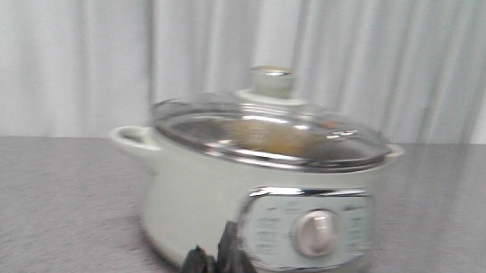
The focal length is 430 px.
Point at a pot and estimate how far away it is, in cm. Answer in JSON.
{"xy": [262, 160], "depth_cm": 33.7}
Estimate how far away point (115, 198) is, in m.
0.560
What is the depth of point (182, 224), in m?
0.380
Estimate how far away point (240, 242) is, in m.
0.353
